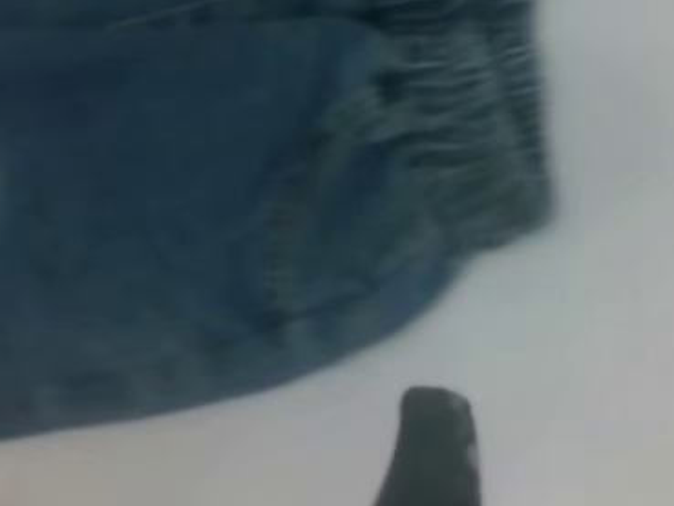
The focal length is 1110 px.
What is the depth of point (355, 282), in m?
0.483
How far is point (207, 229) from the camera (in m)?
0.504
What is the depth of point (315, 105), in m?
0.505
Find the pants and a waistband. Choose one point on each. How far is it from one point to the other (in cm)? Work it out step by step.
Pants: pixel (134, 83), depth ≈ 53.6 cm
Waistband: pixel (477, 50), depth ≈ 50.7 cm
Difference in the image plane ≈ 16.3 cm
Depth difference = 53.6 - 50.7 = 2.9 cm
Total distance = sqrt(difference in the image plane^2 + depth difference^2) = sqrt(16.3^2 + 2.9^2) = 16.6 cm
